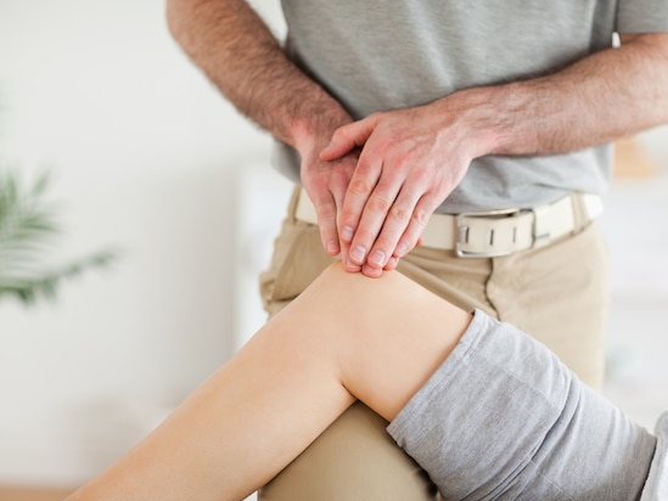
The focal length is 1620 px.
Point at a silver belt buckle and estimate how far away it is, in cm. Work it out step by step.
Pixel: (466, 231)
Edges: (455, 247), (527, 210)
Size in the image = sqrt((527 - 455)^2 + (247 - 210)^2) = 81 px
Real size: about 8.8 cm
Distance = focal length * real size / size in the image = 1620 * 8.8 / 81 = 176.0 cm
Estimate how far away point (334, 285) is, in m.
1.583
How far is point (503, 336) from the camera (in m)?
1.570
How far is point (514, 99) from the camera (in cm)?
173.6
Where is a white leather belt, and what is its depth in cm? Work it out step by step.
Pixel: (497, 225)
Edges: (297, 218), (599, 215)
Size in the image = sqrt((599 - 297)^2 + (218 - 215)^2) = 302 px
Real size: about 33.4 cm
Distance = focal length * real size / size in the image = 1620 * 33.4 / 302 = 179.2 cm
